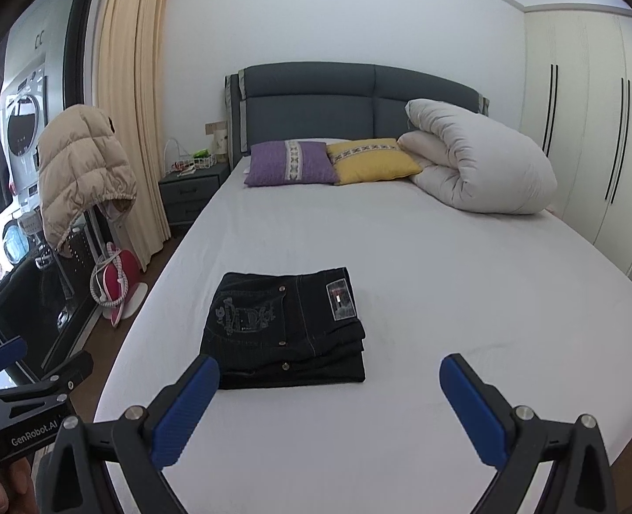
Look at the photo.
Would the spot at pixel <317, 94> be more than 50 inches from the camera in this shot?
Yes
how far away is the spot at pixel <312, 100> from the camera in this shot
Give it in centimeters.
About 187.1 centimeters
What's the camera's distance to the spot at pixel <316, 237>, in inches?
About 30.8 inches
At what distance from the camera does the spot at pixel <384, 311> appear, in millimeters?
About 531 millimeters
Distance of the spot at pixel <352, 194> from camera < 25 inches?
No
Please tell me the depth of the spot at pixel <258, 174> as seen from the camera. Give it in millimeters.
About 1207 millimeters
